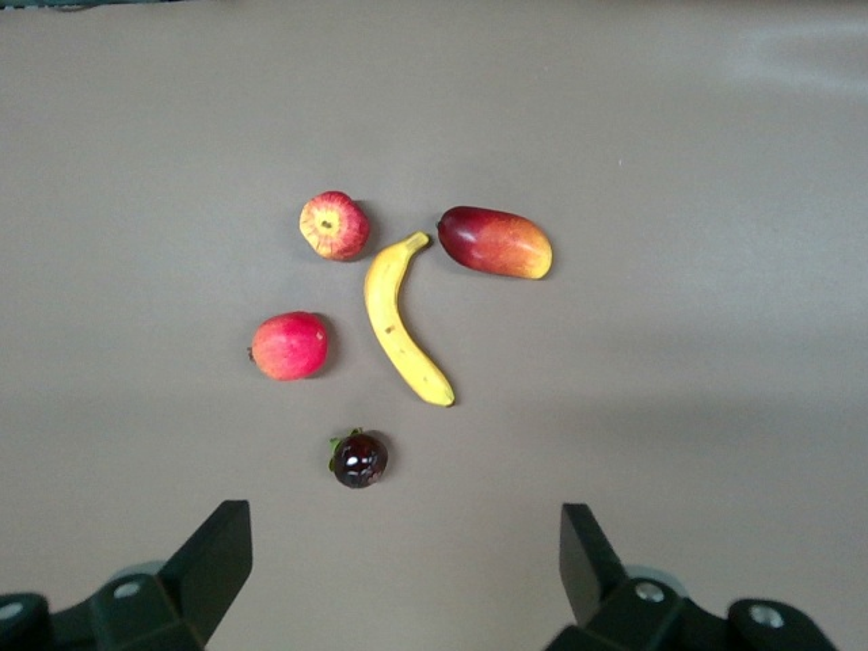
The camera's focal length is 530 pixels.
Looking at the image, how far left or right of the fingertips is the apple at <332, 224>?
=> left: 9.7 centimetres
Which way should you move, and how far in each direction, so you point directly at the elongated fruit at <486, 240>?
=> right: 5.7 centimetres and up: 12.0 centimetres
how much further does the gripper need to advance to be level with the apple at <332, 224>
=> 38.0 centimetres
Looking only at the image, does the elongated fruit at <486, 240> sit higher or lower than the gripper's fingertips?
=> higher
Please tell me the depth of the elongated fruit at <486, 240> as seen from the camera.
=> 52.4 centimetres
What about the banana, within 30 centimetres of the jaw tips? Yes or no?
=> no
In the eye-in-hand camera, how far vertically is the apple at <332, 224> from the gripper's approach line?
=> up: 13.7 centimetres
